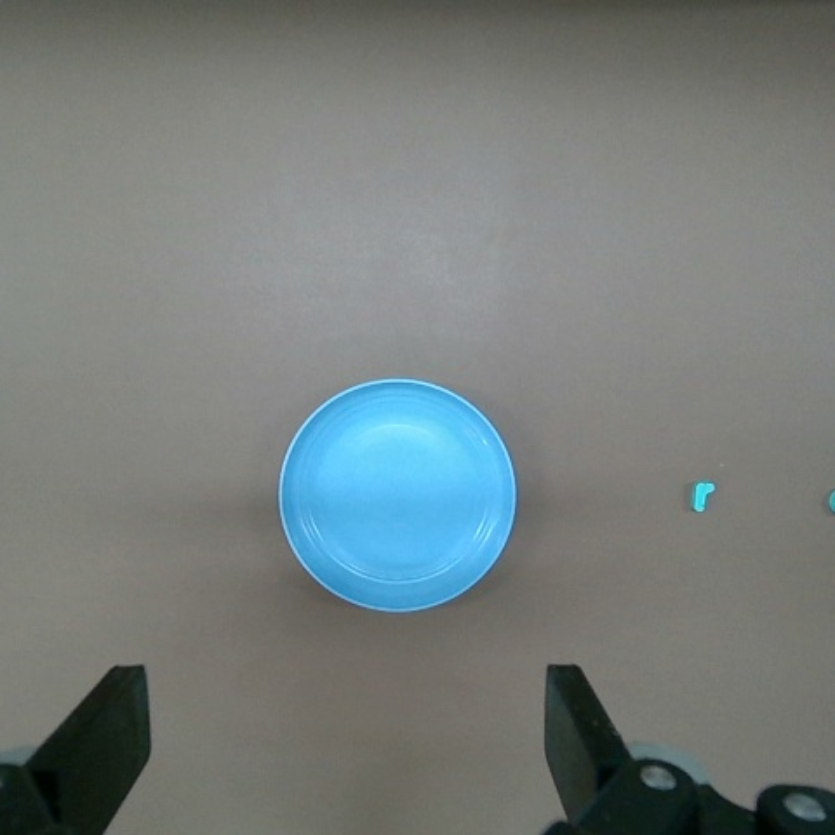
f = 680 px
Q1. Teleop here, how wide is the blue plate near <395, 487> so I can set the jaws, in m?
A1. 0.196

Q2. The blue plate near <395, 487> — depth, in m?
A2. 0.580

